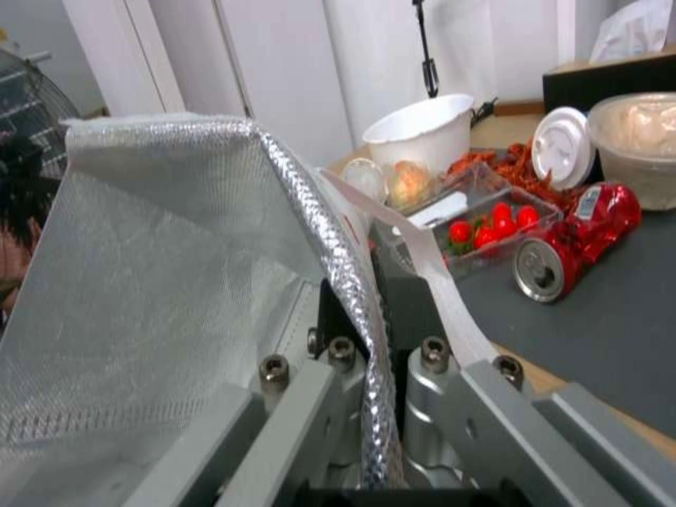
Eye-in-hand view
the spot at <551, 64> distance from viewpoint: 745 mm
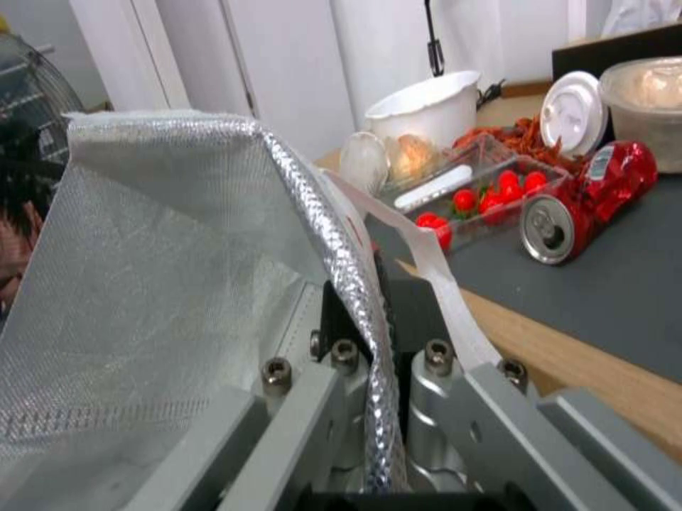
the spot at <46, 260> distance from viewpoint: 155 mm
